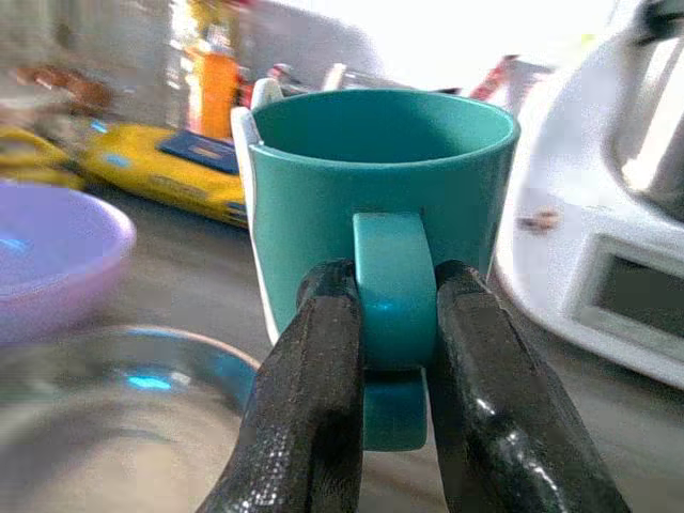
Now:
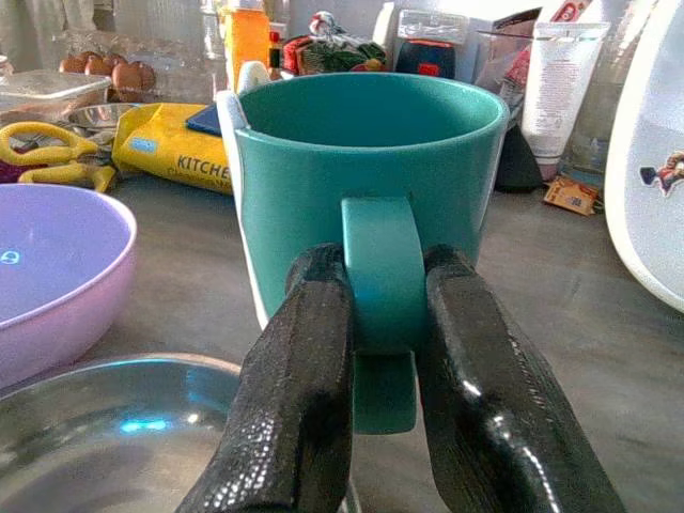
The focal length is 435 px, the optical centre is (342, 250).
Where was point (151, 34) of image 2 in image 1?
[111, 58]
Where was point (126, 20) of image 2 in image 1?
[88, 42]
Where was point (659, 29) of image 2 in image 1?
[536, 120]
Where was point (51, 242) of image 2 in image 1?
[50, 234]
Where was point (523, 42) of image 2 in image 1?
hidden
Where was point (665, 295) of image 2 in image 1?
[534, 313]
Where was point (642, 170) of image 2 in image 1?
[522, 220]
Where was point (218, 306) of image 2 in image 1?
[188, 301]
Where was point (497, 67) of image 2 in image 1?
hidden
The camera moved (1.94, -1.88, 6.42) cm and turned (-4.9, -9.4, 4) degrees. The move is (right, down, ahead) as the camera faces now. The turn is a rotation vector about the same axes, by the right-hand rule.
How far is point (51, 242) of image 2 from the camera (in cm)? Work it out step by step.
Match in image 1: (50, 234)
Lens distortion: small
Without the rotation = (50, 234) rotated by (4.9, 9.4, -4) degrees = (141, 216)
Disparity in x = 141 - 51 = 90 px
Pixels from centre = 141 - 342 = -201 px
Depth = (focal length × move right - pixels from centre × move ahead) / disparity = (435 × 1.94 - (-201) × 6.42) / 90 = (843.9 - (-1290.42)) / 90 = 2134.32 / 90 = 23.7 cm
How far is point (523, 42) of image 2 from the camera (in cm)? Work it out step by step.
Match in image 1: hidden, so can't triangulate
Depth by eye ≈ 46.6 cm
